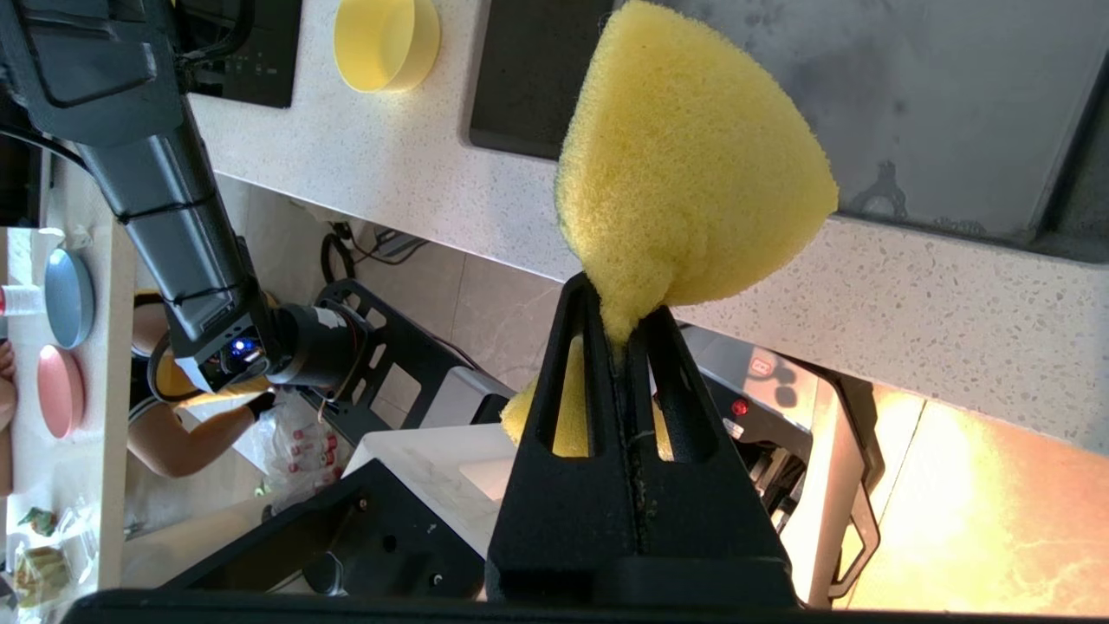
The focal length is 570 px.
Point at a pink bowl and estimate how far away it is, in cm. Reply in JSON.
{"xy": [59, 373], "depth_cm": 113.6}
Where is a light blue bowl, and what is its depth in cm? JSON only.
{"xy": [67, 289], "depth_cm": 108.1}
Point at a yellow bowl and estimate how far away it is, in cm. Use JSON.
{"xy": [386, 29], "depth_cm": 58.4}
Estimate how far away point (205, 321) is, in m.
0.476
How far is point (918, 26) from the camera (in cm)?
50.2
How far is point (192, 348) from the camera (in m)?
0.480
